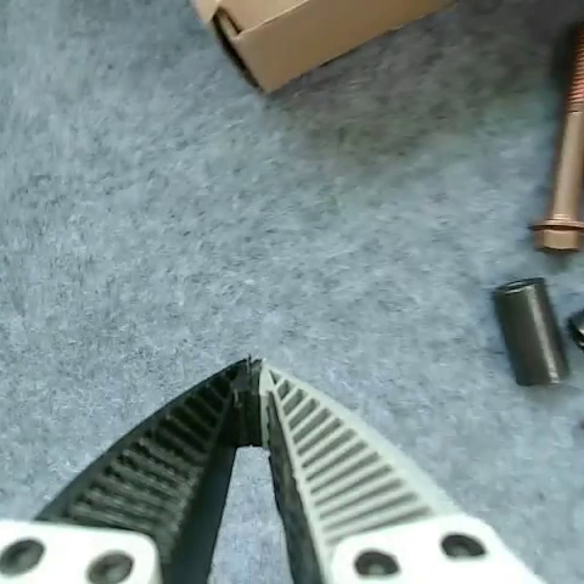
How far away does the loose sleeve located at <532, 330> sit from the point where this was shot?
179 mm from the camera.
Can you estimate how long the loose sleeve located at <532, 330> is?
Maybe 34 mm.
